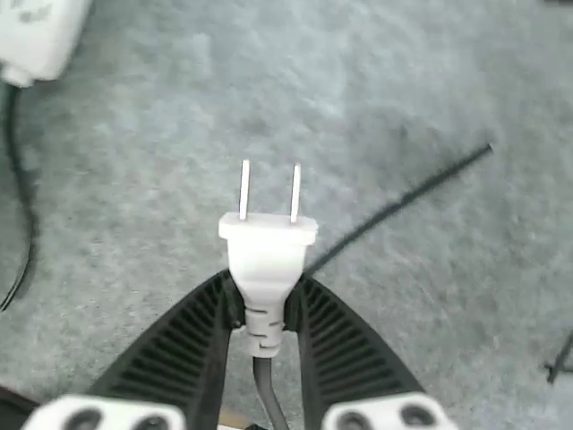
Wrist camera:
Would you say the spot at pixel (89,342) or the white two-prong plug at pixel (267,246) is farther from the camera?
spot at pixel (89,342)
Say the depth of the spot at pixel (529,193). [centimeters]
24.2
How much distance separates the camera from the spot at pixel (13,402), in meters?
0.253
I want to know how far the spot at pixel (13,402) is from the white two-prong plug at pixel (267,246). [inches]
9.7
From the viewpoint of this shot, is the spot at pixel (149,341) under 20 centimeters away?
yes
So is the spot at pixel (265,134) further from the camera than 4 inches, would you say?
yes
